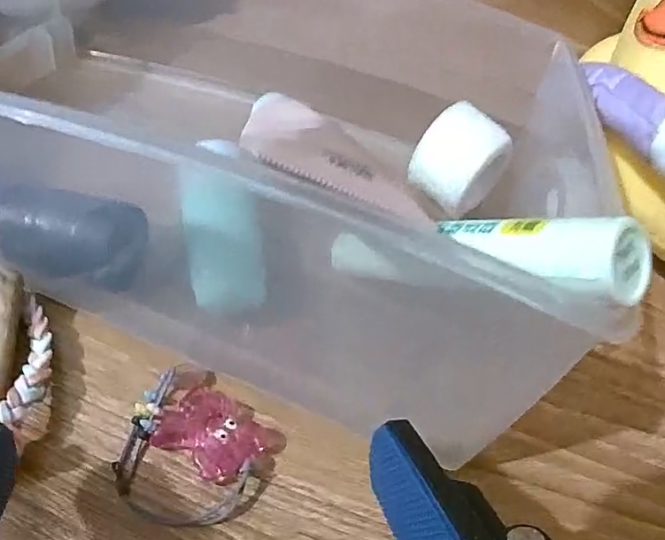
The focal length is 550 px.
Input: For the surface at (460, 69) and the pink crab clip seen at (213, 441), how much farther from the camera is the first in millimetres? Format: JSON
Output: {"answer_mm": 88}
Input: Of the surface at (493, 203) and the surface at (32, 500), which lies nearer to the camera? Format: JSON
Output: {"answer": "surface at (32, 500)"}
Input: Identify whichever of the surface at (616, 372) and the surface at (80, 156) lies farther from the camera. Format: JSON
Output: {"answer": "surface at (616, 372)"}
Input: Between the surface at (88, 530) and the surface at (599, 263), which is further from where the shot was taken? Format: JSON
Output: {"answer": "surface at (88, 530)"}
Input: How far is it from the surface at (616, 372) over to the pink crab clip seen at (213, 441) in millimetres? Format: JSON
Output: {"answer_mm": 147}
